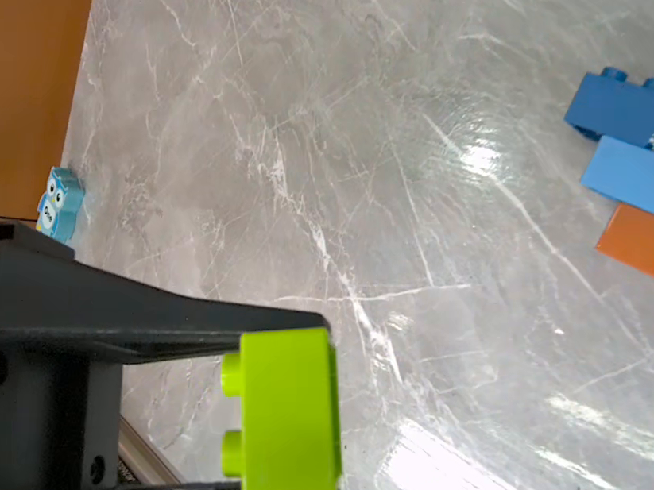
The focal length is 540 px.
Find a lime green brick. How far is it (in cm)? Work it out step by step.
Location: (282, 450)
Edge pixels: (242, 416), (338, 411)
Size in the image = sqrt((338 - 242)^2 + (416 - 411)^2) = 96 px
True size: about 2.0 cm
Distance = focal length * true size / size in the image = 540 * 2.0 / 96 = 11.2 cm
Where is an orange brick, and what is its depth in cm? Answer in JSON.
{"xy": [642, 239], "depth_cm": 19.6}
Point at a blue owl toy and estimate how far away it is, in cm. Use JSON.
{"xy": [59, 206], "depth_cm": 54.3}
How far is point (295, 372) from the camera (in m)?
0.113
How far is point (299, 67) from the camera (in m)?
0.359
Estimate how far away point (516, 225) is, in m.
0.257
